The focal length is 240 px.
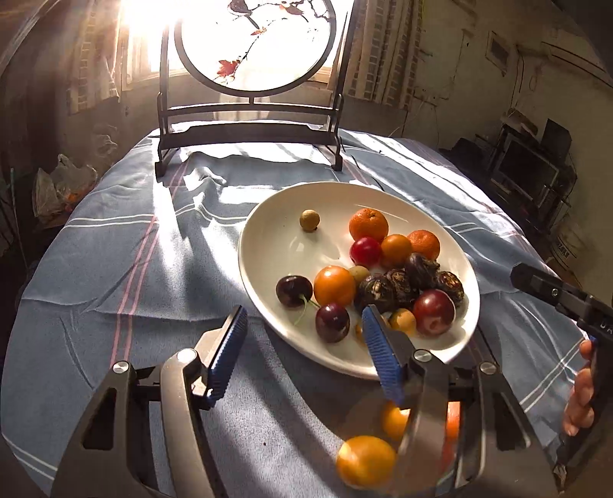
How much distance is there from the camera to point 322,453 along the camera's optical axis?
115 millimetres

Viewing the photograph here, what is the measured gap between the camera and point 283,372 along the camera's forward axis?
0.15m

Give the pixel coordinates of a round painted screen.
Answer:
(257, 42)

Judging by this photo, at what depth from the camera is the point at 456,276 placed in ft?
0.71

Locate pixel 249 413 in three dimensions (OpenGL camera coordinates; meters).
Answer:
(-0.038, -0.111, -0.131)

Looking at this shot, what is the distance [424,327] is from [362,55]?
1.04m

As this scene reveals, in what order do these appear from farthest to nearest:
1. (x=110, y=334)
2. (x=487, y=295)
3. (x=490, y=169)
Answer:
(x=490, y=169)
(x=487, y=295)
(x=110, y=334)

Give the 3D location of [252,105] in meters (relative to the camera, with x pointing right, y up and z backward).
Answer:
(-0.097, 0.274, -0.374)

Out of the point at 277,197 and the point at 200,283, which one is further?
the point at 277,197

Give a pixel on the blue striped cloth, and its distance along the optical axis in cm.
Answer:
(114, 268), 19.0 cm

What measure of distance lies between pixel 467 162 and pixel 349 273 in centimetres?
130.1

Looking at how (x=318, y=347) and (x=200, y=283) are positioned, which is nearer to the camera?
(x=318, y=347)

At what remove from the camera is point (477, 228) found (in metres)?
0.35

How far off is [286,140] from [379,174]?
0.661 ft

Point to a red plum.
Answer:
(433,312)

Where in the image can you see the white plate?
(268,214)

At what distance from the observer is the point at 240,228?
0.27m

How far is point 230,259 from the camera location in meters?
0.22

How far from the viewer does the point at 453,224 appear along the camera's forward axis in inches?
14.02

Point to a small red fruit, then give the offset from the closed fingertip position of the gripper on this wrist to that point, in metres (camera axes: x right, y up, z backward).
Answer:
(364, 251), offset (0.059, 0.035, -0.095)

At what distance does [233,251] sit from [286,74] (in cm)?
35.9

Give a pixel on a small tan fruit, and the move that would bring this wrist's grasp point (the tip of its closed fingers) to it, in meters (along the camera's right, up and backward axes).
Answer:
[307,220], offset (0.004, 0.069, -0.129)

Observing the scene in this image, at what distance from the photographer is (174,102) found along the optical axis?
2.681 ft
